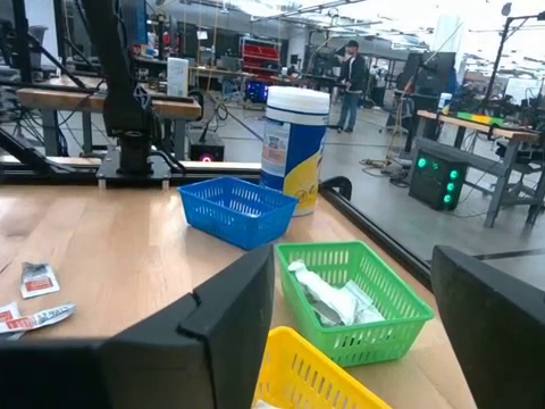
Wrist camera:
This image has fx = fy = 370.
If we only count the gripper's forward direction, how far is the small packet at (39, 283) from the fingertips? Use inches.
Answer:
Around 9 in
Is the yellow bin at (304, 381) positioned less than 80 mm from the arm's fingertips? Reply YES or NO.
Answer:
NO
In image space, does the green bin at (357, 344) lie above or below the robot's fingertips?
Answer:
Below
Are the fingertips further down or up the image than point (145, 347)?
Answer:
Up
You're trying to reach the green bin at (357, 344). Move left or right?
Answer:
Right
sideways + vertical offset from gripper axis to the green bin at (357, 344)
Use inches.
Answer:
Right 1 in and down 7 in
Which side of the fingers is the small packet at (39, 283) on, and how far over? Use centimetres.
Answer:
Left 31 cm
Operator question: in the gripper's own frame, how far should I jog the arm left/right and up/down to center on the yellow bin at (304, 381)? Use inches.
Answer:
Left 1 in and down 6 in
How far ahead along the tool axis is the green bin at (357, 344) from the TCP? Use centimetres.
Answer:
Around 17 cm
